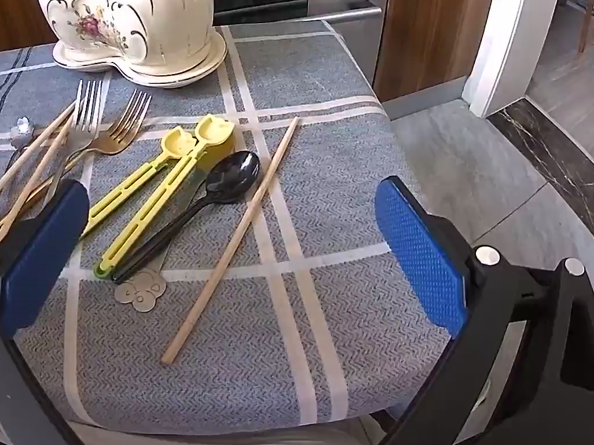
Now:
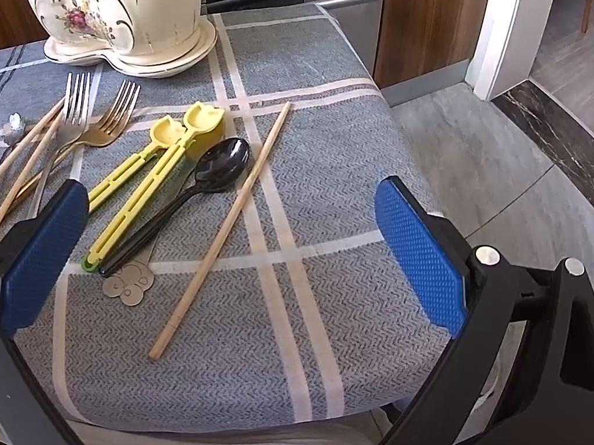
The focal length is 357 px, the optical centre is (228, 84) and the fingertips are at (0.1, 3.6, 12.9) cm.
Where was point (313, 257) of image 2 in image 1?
[320, 268]
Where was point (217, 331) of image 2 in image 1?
[228, 337]
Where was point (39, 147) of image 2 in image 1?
[49, 152]
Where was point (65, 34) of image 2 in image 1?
[76, 40]
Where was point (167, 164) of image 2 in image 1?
[179, 174]
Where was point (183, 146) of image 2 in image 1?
[194, 158]
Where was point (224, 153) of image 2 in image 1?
[235, 165]
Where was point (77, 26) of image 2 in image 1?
[89, 33]
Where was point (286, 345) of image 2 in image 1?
[294, 350]
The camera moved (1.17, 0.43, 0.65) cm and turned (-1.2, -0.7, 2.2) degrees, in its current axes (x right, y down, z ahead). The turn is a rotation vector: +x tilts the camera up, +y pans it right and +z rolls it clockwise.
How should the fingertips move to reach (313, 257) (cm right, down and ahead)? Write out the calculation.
In image 1: (320, 268)
Lens distortion: too large to triangulate
Estimated depth ≈ 16.5 cm
Right of the camera ≈ 4.4 cm
Down from the camera ≈ 8.9 cm
Offset = (right, down, depth) - fingertips = (4.4, 8.9, 16.5) - (0.1, 3.6, 12.9) = (4.3, 5.3, 3.6) cm
Would closing now pinch that exact spot? no
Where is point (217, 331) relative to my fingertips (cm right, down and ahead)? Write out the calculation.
In image 1: (228, 337)
Lens distortion: too large to triangulate
Estimated depth ≈ 13.8 cm
Right of the camera ≈ -0.5 cm
Down from the camera ≈ 11.5 cm
Offset = (right, down, depth) - fingertips = (-0.5, 11.5, 13.8) - (0.1, 3.6, 12.9) = (-0.6, 7.9, 0.9) cm
Would closing now pinch that exact spot? no
